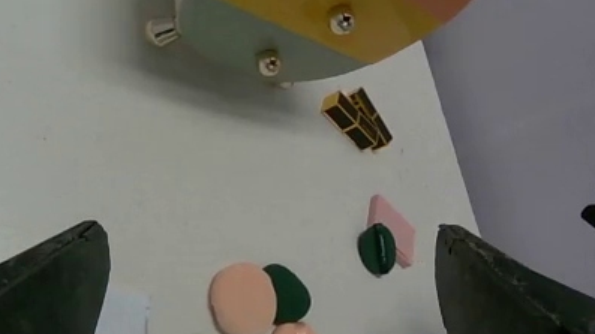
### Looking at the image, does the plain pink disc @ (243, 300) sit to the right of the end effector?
no

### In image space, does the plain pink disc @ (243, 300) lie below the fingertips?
yes

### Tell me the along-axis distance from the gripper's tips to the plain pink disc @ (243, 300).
12.8 centimetres

